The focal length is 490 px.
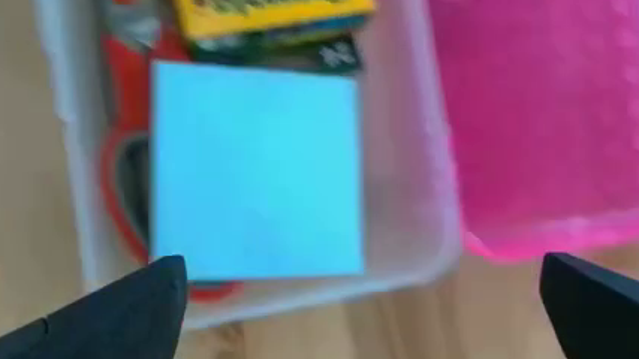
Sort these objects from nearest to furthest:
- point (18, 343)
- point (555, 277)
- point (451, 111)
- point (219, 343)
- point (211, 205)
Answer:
point (18, 343)
point (555, 277)
point (211, 205)
point (219, 343)
point (451, 111)

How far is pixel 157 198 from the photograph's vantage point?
16.5cm

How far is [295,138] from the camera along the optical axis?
17.8 cm

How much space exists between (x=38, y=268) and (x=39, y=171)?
3.6 cm

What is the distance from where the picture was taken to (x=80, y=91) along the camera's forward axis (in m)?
0.181

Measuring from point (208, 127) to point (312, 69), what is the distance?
0.056m

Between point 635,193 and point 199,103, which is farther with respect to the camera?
point 635,193

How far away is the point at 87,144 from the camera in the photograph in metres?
0.183

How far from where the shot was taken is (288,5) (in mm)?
179

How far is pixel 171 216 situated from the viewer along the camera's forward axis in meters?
0.165

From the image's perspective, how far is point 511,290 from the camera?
23.2 centimetres

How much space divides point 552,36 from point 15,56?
0.235 meters

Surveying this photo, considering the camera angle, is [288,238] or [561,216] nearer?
[288,238]

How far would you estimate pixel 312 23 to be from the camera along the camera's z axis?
184 mm

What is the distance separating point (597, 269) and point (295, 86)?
0.119 metres

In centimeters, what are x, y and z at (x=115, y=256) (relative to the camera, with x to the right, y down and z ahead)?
(-7.8, 3.0, 18.6)

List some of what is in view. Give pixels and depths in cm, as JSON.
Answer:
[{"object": "lid", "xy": [585, 71], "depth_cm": 24.2}, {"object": "plain light-blue notepad", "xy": [258, 169], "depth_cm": 17.4}]

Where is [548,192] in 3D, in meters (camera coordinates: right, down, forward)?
(0.110, 0.006, 0.233)
